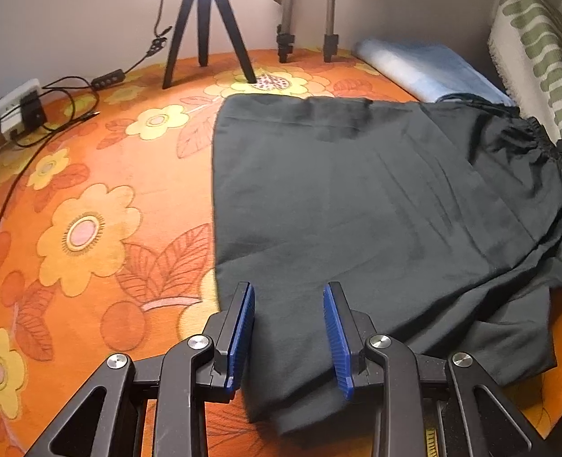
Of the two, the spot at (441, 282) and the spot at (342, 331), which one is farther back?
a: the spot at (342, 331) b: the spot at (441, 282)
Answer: b
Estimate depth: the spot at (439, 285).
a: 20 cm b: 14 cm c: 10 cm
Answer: b
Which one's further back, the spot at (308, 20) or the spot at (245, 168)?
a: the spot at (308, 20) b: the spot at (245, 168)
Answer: a
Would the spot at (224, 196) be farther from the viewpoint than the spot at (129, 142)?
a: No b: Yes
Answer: a
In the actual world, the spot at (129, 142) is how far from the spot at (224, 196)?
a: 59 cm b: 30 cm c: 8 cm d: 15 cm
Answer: d
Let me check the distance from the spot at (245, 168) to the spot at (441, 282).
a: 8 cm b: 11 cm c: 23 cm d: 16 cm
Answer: d
